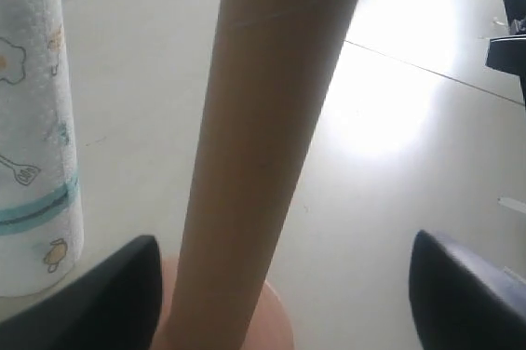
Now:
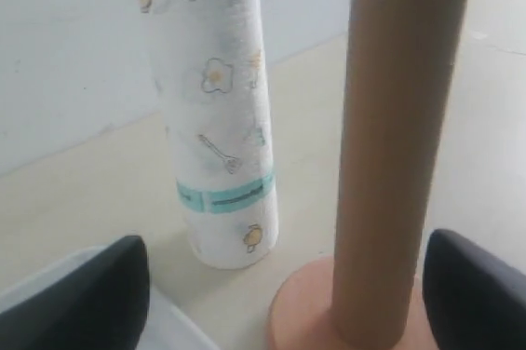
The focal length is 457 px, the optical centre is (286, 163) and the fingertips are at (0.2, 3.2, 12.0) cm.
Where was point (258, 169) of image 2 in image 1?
[61, 174]
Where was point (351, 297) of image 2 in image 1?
[198, 317]
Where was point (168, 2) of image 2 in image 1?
out of view
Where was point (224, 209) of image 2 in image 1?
[16, 229]
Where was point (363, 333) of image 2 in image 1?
[210, 348]
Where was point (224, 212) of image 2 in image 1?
[16, 233]
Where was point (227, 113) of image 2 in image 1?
[18, 109]
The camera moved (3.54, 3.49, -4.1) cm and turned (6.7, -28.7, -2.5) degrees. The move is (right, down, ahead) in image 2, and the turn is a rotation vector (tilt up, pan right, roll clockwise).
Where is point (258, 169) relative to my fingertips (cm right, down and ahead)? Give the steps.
Same point in image 1: (61, 174)
Lens distortion: small
Without the rotation = (61, 174) rotated by (-6.7, 28.7, 2.5) degrees = (304, 221)
Shift in y = 221 - 169 = 52 px
Pixels from centre = 221 - 163 = 58 px
Depth = (focal length · move down - pixels from centre · move ahead) / shift = (457 · 3.49 - 58 · (-4.1)) / 52 = (1594.93 - (-237.8)) / 52 = 1832.73 / 52 = 35.2 cm
Right of the camera = (x - centre x) · depth / focal length = (258 - 286) · 35.2 / 457 = -2.2 cm
Down from the camera = (y - centre y) · depth / focal length = (169 - 163) · 35.2 / 457 = 0.5 cm
From the fingertips = (right, down, depth) - fingertips = (-2.2, 0.5, 35.2) - (0.2, 3.2, 12.0) = (-2.4, -2.7, 23.2) cm
Between the fingers? no
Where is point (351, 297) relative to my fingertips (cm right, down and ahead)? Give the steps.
Same point in image 1: (198, 317)
Lens distortion: small
Without the rotation = (198, 317) rotated by (-6.7, 28.7, 2.5) degrees = (426, 386)
Shift in y = 386 - 297 = 89 px
Pixels from centre = 386 - 163 = 223 px
Depth = (focal length · move down - pixels from centre · move ahead) / shift = (457 · 3.49 - 223 · (-4.1)) / 89 = (1594.93 - (-914.3)) / 89 = 2509.23 / 89 = 28.2 cm
Right of the camera = (x - centre x) · depth / focal length = (351 - 286) · 28.2 / 457 = 4.0 cm
Down from the camera = (y - centre y) · depth / focal length = (297 - 163) · 28.2 / 457 = 8.3 cm
From the fingertips = (right, down, depth) - fingertips = (4.0, 8.3, 28.2) - (0.2, 3.2, 12.0) = (3.8, 5.1, 16.2) cm
Between the fingers? no
